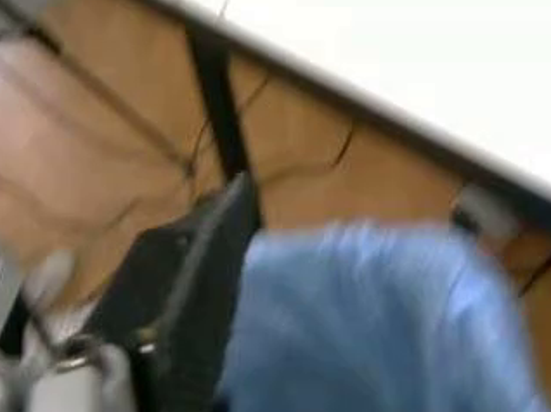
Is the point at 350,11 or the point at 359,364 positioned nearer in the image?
the point at 359,364

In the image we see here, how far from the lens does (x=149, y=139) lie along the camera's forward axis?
76.27 inches

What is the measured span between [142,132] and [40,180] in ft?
1.170

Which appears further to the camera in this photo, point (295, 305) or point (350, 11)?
point (350, 11)

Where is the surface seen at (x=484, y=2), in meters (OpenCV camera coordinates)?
(0.136, -0.100, 0.346)

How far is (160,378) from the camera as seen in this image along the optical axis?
0.299ft

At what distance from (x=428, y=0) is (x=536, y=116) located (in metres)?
0.126

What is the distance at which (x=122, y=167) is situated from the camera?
1.901 metres

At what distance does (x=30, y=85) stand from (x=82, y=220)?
83.2 cm

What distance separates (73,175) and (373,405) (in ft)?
5.825

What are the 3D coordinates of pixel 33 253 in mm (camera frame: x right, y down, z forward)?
(-695, 104, 1786)

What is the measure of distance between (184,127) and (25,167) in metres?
0.593

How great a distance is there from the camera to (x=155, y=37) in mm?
2333

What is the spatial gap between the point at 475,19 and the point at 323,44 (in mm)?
105

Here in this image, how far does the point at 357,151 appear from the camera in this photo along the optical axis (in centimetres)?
153.7

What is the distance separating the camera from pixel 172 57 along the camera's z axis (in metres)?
2.199

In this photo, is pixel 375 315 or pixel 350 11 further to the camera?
pixel 350 11

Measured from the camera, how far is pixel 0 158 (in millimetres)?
2184

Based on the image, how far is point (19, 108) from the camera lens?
7.737 ft

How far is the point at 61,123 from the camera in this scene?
2.181 meters

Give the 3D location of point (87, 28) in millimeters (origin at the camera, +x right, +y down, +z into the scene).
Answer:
(-792, -577, 2583)
